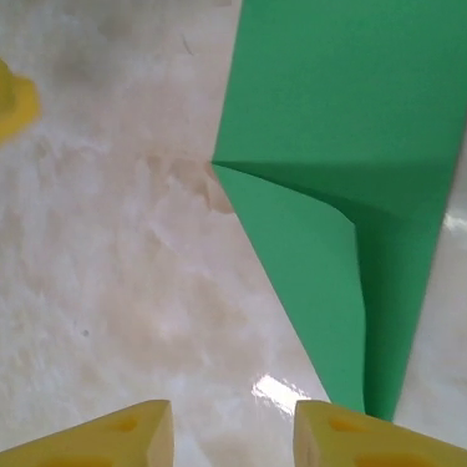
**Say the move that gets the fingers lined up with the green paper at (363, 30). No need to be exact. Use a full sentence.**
Along its own axes, the gripper should go toward the green paper at (363, 30) by 44 mm to the right and 64 mm up.

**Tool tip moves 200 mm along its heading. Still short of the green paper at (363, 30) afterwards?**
no

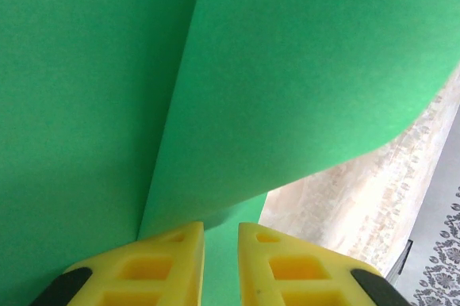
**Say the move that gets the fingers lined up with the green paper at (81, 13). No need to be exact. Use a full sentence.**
Along its own axes, the gripper should go toward the green paper at (81, 13) by 23 mm to the left and 66 mm up.

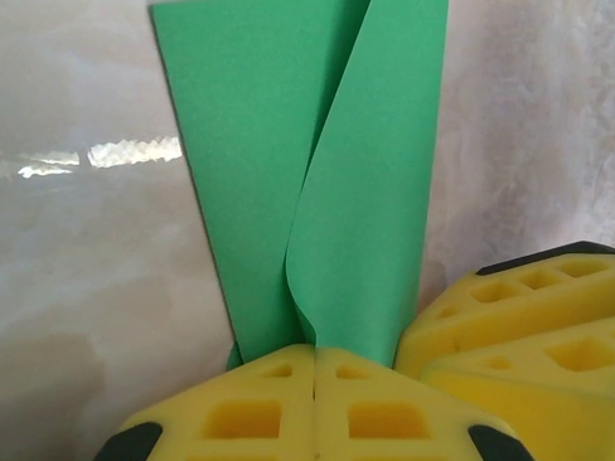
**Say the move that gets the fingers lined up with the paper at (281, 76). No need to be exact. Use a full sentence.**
Along its own axes, the gripper should go toward the paper by 6 mm to the left and 52 mm up.

